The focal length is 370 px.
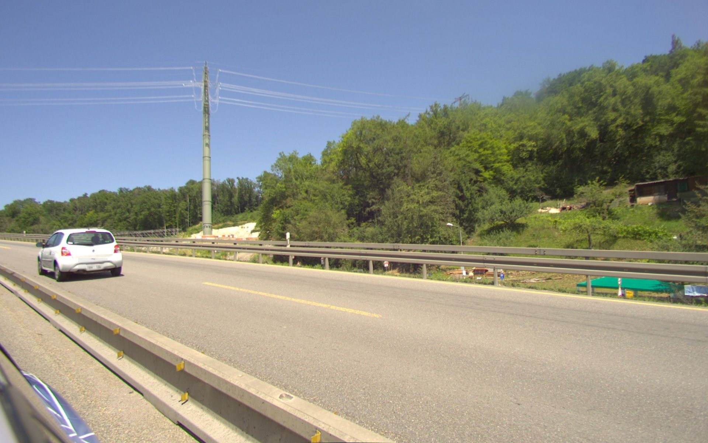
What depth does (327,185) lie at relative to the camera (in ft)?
245

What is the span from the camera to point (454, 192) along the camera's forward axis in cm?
5412

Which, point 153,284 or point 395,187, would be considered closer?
point 153,284

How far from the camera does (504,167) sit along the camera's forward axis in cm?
6446

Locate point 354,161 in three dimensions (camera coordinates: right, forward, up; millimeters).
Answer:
(1255, 77185, 12056)

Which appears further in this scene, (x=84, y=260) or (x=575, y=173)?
(x=575, y=173)

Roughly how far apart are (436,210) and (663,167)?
110 feet

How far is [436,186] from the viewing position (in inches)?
2069

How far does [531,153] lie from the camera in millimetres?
65857

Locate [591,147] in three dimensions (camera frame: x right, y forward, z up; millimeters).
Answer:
(37114, 56268, 10773)

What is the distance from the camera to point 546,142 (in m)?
66.0

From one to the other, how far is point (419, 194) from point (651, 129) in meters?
36.0

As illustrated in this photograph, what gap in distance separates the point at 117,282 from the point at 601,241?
47695mm

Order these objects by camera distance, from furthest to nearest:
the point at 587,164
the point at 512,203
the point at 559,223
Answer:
the point at 512,203 → the point at 587,164 → the point at 559,223

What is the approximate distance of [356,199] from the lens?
7319 cm

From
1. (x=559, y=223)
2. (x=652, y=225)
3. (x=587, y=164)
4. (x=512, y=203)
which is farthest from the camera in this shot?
(x=512, y=203)

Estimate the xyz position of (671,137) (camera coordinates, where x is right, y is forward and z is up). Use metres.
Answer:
(47.39, 53.93, 11.71)

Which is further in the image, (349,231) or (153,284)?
(349,231)

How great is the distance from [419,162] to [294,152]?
30.6 metres

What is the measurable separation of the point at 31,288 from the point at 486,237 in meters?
46.9

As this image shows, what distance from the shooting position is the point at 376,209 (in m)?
62.1

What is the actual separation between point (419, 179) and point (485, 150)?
42.8 feet

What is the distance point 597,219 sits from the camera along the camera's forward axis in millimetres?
40684
